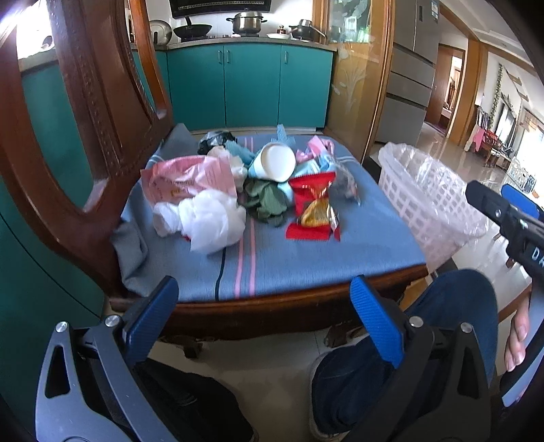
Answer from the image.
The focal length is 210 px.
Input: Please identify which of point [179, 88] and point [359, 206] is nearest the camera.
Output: point [359, 206]
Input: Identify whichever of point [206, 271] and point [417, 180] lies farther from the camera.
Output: point [417, 180]
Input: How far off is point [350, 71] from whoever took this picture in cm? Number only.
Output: 110.9
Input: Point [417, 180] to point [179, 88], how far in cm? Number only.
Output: 157.8
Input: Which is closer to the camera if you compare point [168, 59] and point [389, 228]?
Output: point [389, 228]
